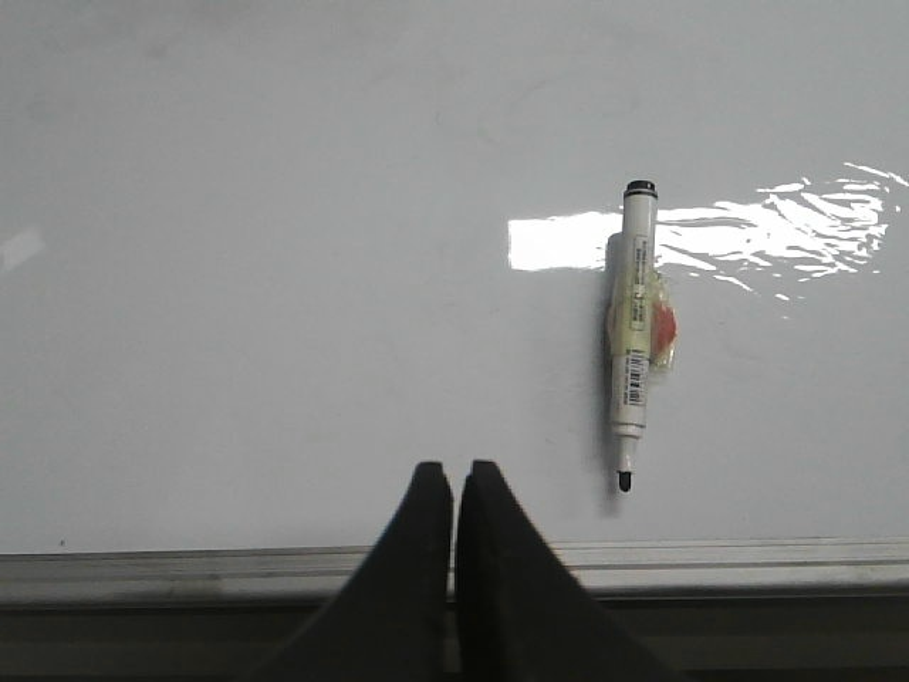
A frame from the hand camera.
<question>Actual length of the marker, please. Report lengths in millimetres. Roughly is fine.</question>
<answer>It comes to about 144 millimetres.</answer>
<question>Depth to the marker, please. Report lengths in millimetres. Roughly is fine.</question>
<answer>The depth is 327 millimetres.</answer>
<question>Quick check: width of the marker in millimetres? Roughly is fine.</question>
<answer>It's about 18 millimetres across.</answer>
